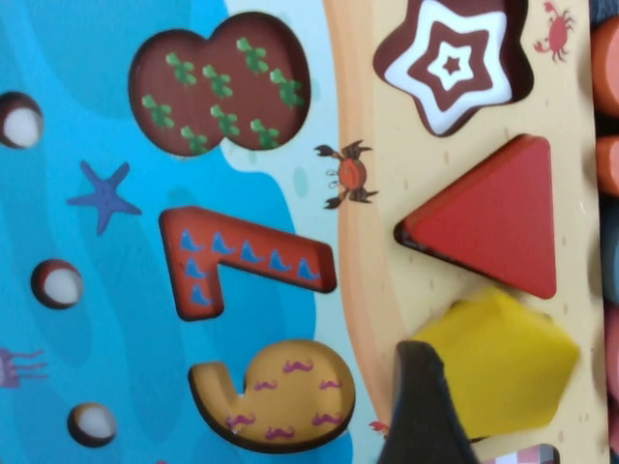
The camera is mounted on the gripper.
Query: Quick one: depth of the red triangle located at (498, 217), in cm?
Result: Depth: 12.1cm.
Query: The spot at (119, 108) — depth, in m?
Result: Somewhere near 0.124m.
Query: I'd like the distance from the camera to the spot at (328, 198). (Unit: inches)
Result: Somewhere near 5.0in.
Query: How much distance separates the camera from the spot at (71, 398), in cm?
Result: Looks like 13.7cm.
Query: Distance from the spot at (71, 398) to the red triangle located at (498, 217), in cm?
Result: I'd say 10.3cm.
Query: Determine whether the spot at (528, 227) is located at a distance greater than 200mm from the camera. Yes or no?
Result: no
